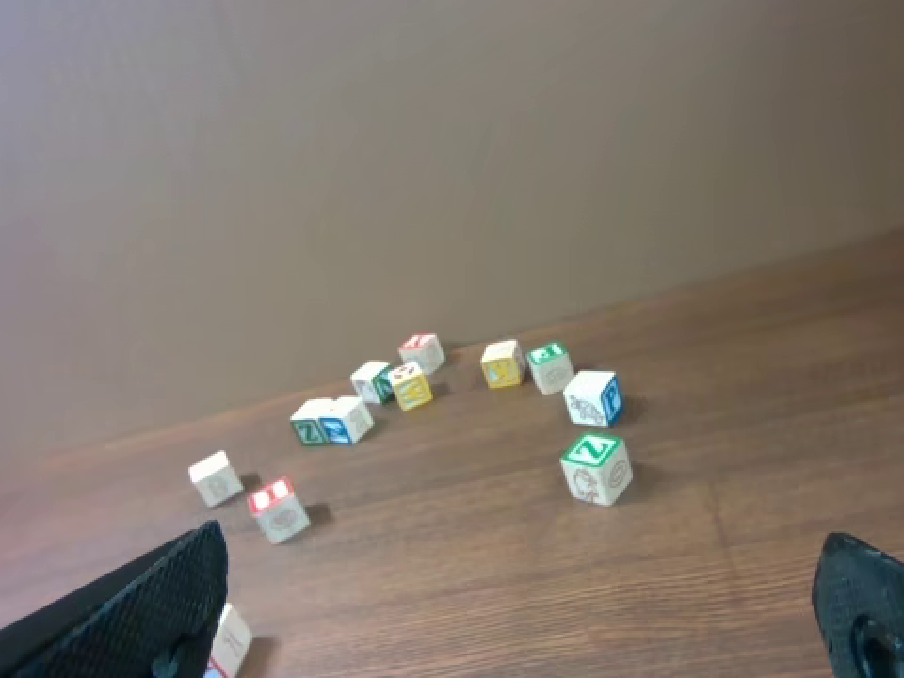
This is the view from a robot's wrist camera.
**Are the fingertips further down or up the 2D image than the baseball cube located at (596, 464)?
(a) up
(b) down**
(b) down

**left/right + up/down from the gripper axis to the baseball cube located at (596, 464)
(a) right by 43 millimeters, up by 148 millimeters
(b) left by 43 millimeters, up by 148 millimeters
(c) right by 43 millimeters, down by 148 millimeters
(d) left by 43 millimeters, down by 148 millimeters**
(c) right by 43 millimeters, down by 148 millimeters

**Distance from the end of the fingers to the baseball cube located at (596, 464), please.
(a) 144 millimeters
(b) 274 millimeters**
(b) 274 millimeters

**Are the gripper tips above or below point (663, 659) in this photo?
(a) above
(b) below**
(a) above

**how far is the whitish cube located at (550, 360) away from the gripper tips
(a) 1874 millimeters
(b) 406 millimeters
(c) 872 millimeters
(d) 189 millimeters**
(b) 406 millimeters

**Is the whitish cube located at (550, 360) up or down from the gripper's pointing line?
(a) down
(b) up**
(a) down

